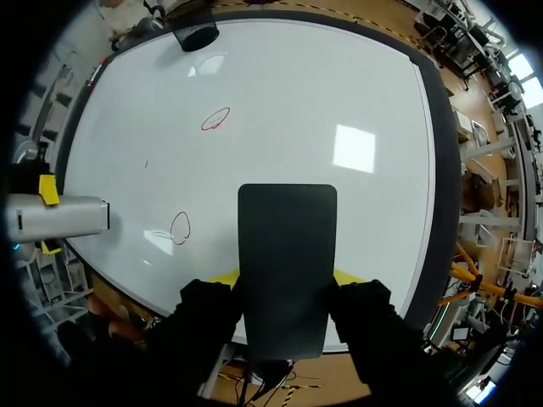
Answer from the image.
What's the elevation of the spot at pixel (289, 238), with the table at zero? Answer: 0.125 m
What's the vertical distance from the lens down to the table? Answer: 0.211 m
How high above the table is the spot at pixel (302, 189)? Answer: 0.124 m
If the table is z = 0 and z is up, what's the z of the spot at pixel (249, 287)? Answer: 0.126 m
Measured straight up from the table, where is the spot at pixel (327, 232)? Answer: 0.124 m
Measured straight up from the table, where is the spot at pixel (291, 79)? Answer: 0.000 m
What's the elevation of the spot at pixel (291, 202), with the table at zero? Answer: 0.124 m
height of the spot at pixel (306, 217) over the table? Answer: 0.124 m
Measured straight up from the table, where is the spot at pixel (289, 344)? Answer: 0.127 m
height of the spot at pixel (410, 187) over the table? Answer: 0.000 m
